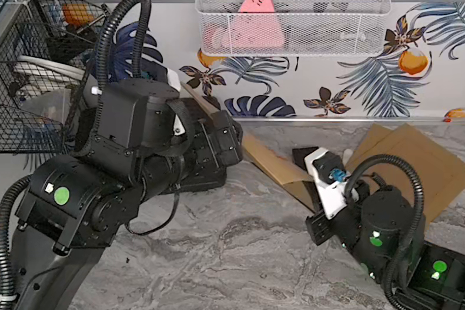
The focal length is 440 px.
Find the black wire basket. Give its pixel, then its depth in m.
(13, 89), 0.858 m
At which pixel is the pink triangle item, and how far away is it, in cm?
(257, 24), 92.7 cm
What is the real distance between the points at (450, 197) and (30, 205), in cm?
94.2
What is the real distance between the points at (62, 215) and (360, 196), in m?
0.386
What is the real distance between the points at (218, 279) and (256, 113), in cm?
52.1
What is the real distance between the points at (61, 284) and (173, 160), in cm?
16.9
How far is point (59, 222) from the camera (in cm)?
37.2
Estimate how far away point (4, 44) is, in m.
0.826
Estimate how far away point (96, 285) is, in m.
0.935
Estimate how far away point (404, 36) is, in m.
1.073
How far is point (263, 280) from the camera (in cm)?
94.5
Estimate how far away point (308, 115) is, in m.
1.278
